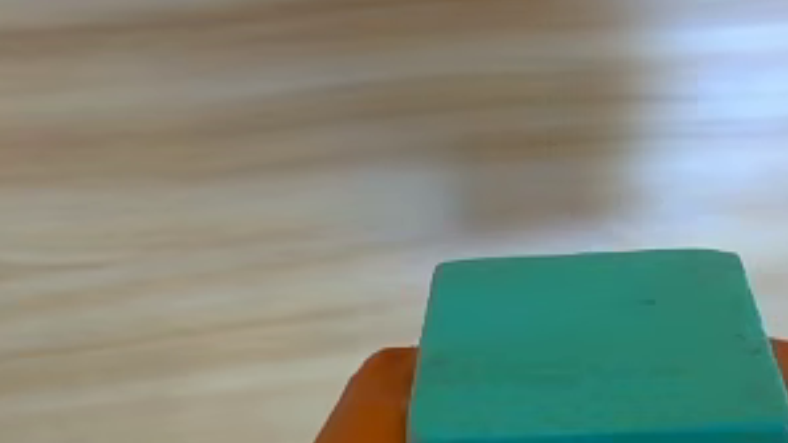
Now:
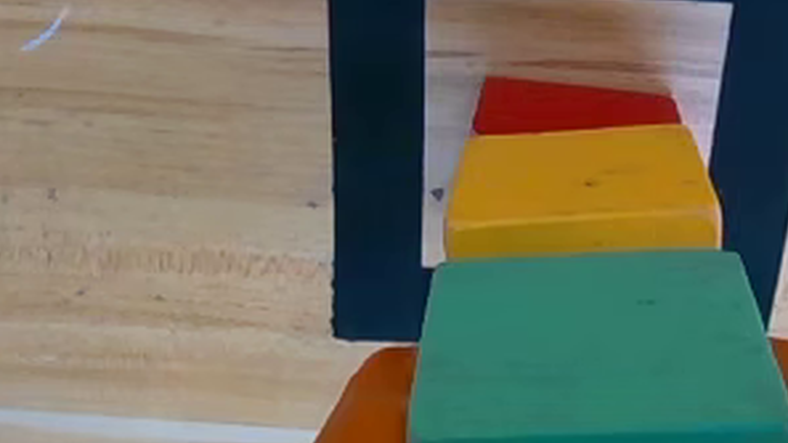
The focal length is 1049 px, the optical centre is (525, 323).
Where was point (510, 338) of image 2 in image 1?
moved
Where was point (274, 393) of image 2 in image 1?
out of view
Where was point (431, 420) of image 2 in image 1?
moved
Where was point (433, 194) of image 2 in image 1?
out of view
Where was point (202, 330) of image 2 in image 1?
out of view
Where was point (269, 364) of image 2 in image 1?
out of view
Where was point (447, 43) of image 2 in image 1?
out of view
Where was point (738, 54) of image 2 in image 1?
out of view
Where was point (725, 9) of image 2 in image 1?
out of view
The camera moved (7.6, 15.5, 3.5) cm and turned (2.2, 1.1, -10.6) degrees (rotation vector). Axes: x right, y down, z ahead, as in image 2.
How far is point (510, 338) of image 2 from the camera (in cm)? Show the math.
Same point in image 1: it moved, so can't triangulate
Depth by eye ≈ 12.5 cm
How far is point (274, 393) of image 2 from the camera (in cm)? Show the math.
Same point in image 1: out of view, so can't triangulate
Depth by eye ≈ 25.7 cm
